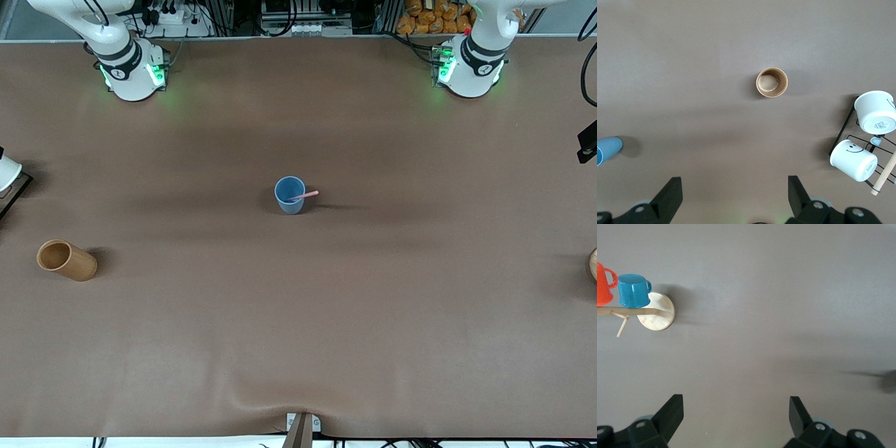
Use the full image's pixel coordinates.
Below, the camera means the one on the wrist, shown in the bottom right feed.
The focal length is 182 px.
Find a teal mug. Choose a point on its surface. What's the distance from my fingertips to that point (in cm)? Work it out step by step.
Where the fingertips would meet: at (736, 406), depth ≈ 16.4 cm
Teal mug: at (634, 291), depth ≈ 45.8 cm
Ahead = object depth − fingertip depth = 45.8 − 16.4 = 29.4 cm
Right of the fingertips ≈ -28.0 cm
Down from the fingertips ≈ -18.3 cm
Total distance = √(ahead² + right² + down²) = √(29.4² + (-28.0)² + (-18.3)²) = 44.5 cm
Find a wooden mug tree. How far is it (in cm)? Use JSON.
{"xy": [655, 317], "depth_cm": 60.7}
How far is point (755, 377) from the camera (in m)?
0.64
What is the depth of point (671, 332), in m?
0.63
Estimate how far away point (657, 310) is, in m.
0.60
